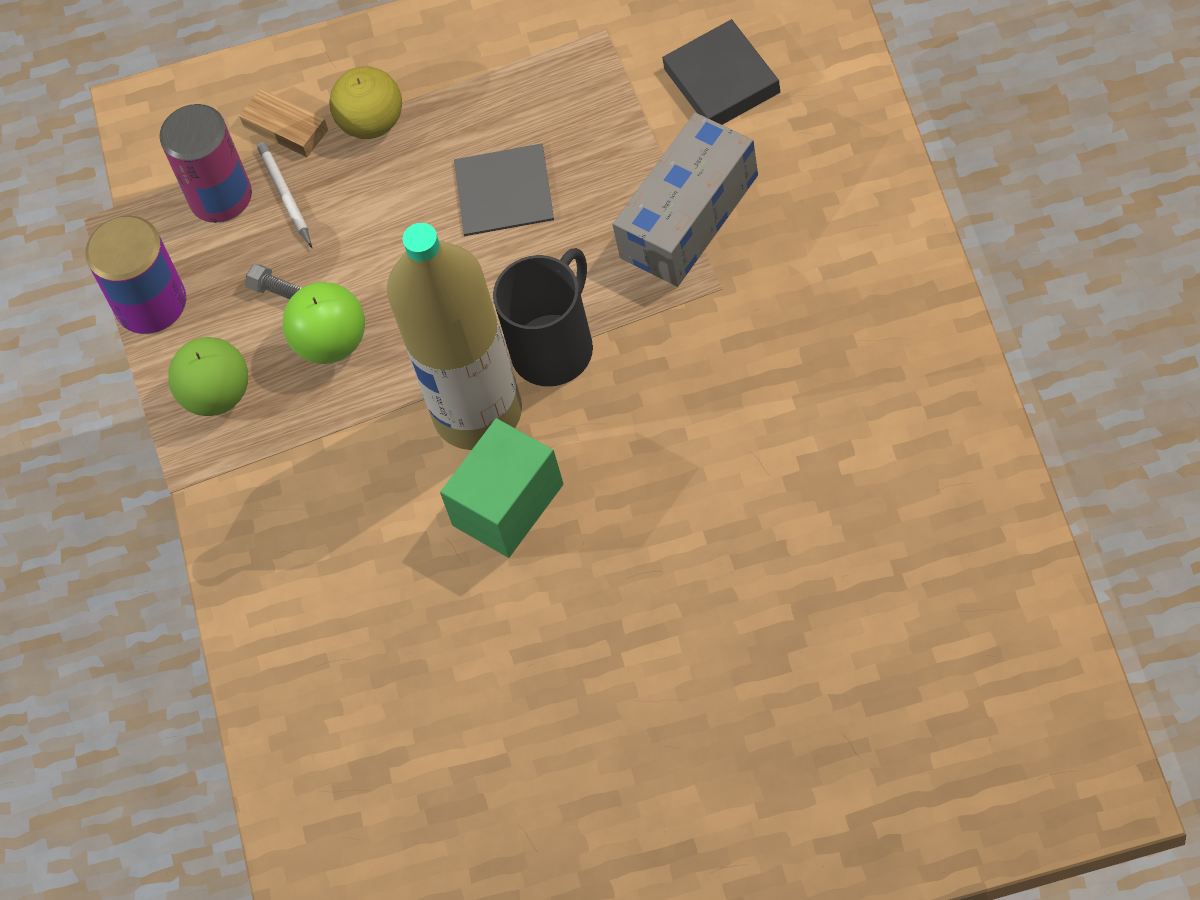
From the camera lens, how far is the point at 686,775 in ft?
8.349

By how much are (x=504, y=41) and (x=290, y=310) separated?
1.329 feet

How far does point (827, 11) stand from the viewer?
291.9cm

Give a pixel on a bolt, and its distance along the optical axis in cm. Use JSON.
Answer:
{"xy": [268, 282], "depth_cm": 282.4}

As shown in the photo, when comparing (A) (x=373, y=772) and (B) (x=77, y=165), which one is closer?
(A) (x=373, y=772)

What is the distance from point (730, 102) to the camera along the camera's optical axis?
2.853 meters

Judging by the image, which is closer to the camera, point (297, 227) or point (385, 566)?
point (385, 566)

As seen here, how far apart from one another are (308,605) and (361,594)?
0.167ft

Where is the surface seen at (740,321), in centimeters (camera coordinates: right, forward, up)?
(13.6, 275.9, 12.4)

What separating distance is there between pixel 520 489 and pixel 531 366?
0.502ft

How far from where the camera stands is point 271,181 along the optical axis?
2903 millimetres

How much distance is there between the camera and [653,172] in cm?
277.4

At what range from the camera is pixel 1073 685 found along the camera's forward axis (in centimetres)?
254.0

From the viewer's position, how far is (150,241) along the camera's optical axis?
2.753 metres

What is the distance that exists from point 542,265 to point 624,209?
112mm

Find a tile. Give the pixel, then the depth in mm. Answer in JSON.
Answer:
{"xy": [503, 189], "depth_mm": 2859}

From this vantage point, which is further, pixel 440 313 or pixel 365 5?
pixel 365 5

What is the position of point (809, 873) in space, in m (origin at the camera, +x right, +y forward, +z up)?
(0.183, 2.488, -0.369)

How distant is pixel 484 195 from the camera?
285.8 cm
